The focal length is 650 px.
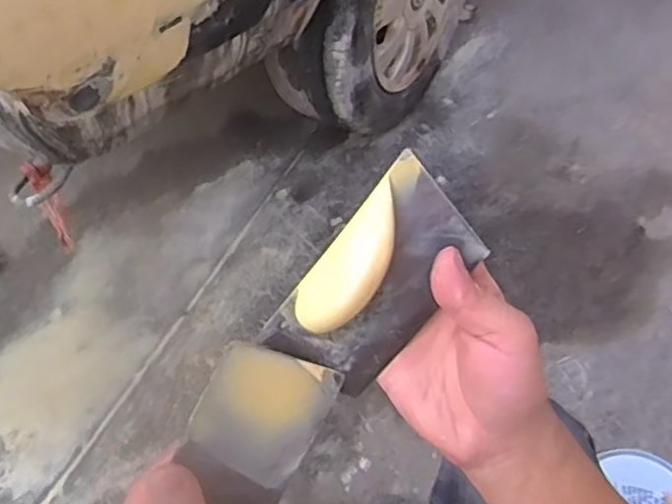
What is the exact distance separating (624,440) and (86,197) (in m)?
1.048

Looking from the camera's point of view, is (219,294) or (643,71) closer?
(219,294)

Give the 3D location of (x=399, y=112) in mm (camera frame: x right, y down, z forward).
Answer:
(127, -278, 1296)

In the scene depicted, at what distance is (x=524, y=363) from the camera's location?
1.010 ft

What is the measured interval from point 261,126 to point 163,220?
27.6cm

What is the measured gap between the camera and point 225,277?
3.782 feet

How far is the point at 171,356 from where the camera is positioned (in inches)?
40.77

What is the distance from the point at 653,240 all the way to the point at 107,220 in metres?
0.998

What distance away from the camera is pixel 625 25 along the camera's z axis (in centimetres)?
156.8

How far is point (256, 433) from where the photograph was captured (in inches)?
13.02

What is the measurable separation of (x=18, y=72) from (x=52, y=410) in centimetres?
65.8

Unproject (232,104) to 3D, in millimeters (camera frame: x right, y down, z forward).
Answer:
(-203, -288, 1271)

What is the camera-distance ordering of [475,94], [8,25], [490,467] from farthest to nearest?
[475,94] > [8,25] > [490,467]

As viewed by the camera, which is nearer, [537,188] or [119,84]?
[119,84]

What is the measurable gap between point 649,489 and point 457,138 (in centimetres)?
79.2

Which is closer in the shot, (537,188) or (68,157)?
(68,157)

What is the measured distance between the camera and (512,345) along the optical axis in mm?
307

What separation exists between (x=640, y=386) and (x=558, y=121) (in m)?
0.601

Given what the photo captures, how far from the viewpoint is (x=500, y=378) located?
0.308 metres

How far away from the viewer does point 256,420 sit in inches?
12.92

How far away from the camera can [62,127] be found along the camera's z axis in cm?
66.2

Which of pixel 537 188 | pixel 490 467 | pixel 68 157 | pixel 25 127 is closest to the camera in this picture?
pixel 490 467

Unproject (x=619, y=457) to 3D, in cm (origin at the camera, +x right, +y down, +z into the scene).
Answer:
(33.4, 24.2, 76.7)
